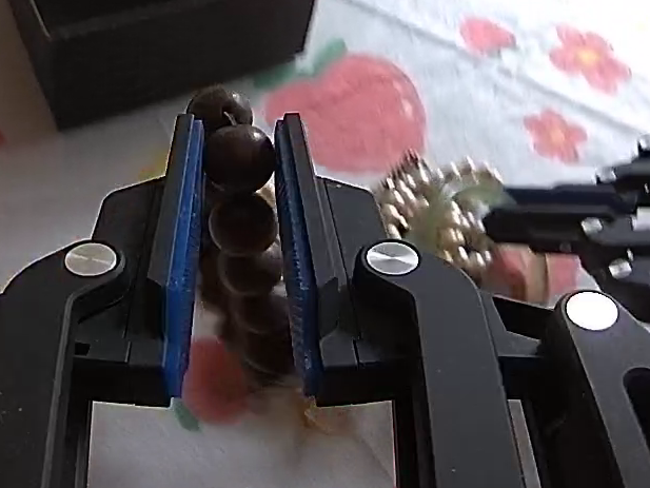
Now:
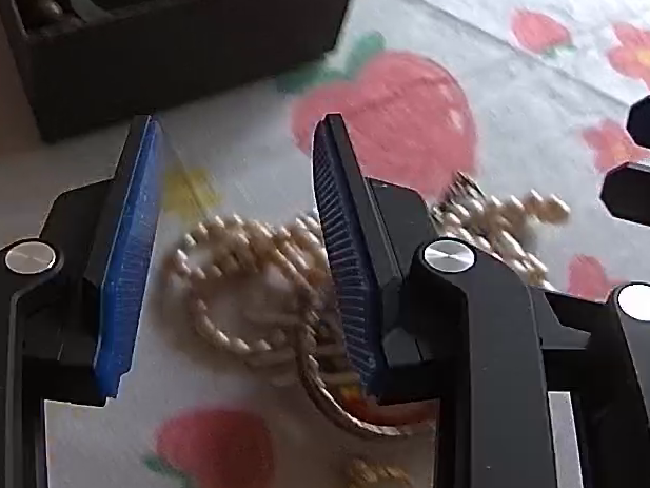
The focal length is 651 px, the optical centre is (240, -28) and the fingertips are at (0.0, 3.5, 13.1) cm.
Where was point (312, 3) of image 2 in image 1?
[282, 14]
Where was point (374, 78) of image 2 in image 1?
[336, 76]
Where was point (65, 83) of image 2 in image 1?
[78, 76]
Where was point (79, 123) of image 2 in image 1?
[89, 113]
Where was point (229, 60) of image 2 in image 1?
[211, 60]
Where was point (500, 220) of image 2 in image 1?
[448, 191]
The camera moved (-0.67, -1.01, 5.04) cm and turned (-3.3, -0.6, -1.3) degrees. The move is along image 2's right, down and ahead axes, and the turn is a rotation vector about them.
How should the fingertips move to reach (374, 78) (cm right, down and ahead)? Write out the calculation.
Same point in image 1: (336, 76)
Lens distortion: small
Corrected for the turn = (336, 76) rotated by (3.3, 0.6, 1.3) degrees = (340, 40)
Disparity in y = 40 - 78 = -38 px
Pixels from centre = 40 - (-28) = 68 px
Depth = (focal length × move down - pixels from centre × move ahead) / disparity = (651 × (-1.01) - 68 × 5.04) / (-38) = (-657.51 - 342.72) / (-38) = -1000.23 / (-38) = 26.3 cm
Right of the camera = (x - centre x) × depth / focal length = (374 - 240) × 26.3 / 651 = 5.4 cm
Down from the camera = (y - centre y) × depth / focal length = (78 - (-28)) × 26.3 / 651 = 4.3 cm
Offset = (right, down, depth) - fingertips = (5.4, 4.3, 26.3) - (0.0, 3.5, 13.1) = (5.4, 0.8, 13.2) cm
Between the fingers? no
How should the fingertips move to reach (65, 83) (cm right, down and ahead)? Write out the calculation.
Same point in image 1: (78, 76)
Lens distortion: small
Corrected for the turn = (78, 76) rotated by (3.3, 0.6, 1.3) degrees = (85, 34)
Disparity in y = 34 - 83 = -49 px
Pixels from centre = 34 - (-28) = 62 px
Depth = (focal length × move down - pixels from centre × move ahead) / disparity = (651 × (-1.01) - 62 × 5.04) / (-49) = (-657.51 - 312.48) / (-49) = -969.99 / (-49) = 19.8 cm
Right of the camera ≈ -5.5 cm
Down from the camera ≈ 3.5 cm
Offset = (right, down, depth) - fingertips = (-5.5, 3.5, 19.8) - (0.0, 3.5, 13.1) = (-5.5, 0.0, 6.7) cm
Between the fingers? no
